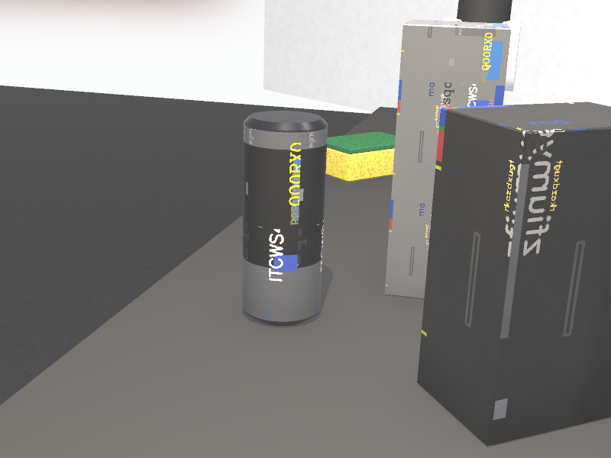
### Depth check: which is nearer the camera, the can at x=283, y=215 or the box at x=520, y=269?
box

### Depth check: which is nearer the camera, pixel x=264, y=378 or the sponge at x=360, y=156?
pixel x=264, y=378

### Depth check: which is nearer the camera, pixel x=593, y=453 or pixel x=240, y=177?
pixel x=593, y=453

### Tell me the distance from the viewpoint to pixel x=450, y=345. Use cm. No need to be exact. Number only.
40

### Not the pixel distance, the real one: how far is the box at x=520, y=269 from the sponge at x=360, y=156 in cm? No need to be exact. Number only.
53

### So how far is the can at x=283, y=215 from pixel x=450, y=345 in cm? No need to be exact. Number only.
14

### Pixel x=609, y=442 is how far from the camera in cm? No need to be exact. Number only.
39

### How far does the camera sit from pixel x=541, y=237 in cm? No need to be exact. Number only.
35

